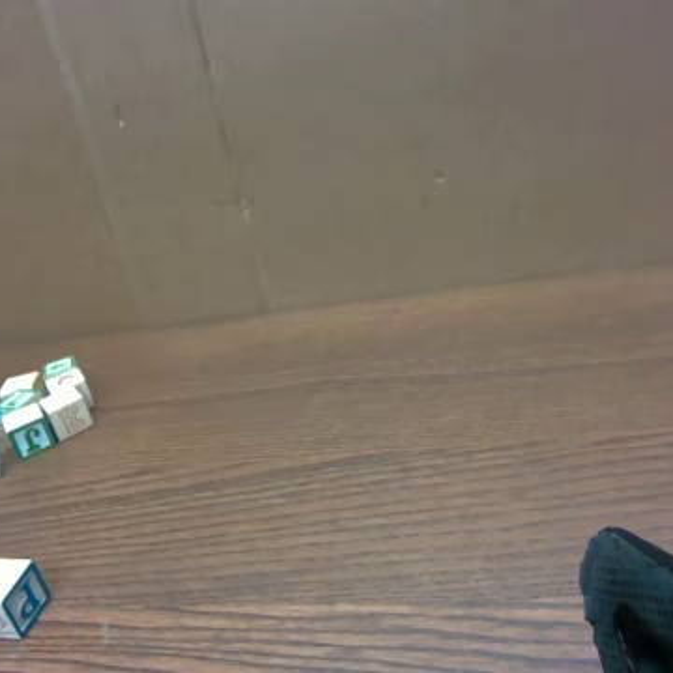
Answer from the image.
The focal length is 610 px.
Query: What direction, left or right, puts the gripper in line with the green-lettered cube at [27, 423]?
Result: To center on the green-lettered cube at [27, 423], the arm must translate left.
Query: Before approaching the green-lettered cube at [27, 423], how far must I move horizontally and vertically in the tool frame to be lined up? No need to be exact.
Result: To line the gripper up with the green-lettered cube at [27, 423] in its own frame, it should move 21 cm to the left and 19 cm down.
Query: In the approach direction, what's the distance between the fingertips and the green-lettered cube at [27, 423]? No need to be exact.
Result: In the gripper's forward direction, the gap from the tips to the green-lettered cube at [27, 423] measures 33 cm.
